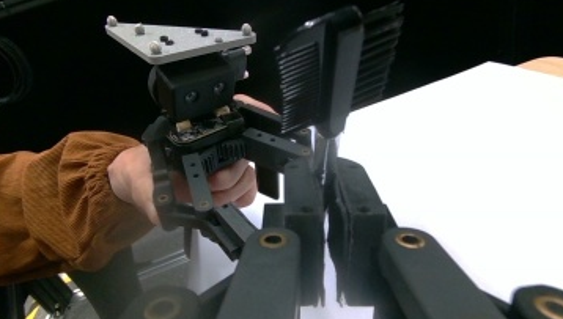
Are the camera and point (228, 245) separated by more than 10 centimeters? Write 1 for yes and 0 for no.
1
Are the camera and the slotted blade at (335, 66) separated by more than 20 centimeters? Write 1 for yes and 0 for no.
0
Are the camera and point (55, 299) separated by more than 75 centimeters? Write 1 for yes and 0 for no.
1
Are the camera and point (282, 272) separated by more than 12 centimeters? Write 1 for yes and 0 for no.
0
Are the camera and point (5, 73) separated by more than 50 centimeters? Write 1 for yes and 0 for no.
1
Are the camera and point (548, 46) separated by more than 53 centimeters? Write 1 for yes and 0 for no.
1
